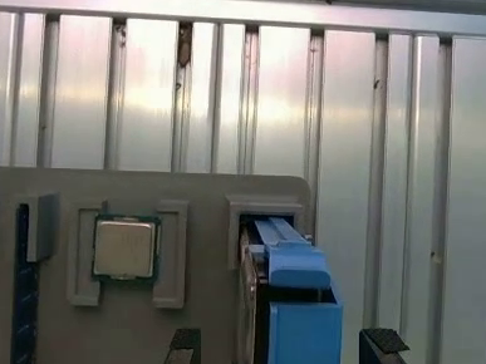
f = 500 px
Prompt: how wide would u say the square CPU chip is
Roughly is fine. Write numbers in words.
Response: three centimetres

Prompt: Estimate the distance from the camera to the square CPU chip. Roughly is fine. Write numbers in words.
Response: twenty-seven centimetres

